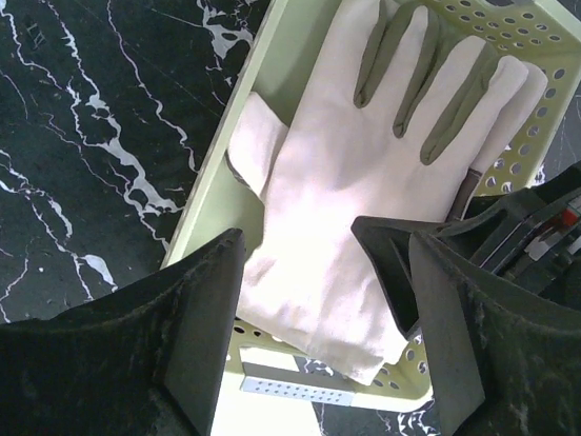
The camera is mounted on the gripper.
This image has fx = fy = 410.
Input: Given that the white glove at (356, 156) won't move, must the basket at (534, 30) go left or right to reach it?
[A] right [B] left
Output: [B] left
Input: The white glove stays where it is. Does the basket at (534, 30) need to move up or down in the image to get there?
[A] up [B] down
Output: [B] down
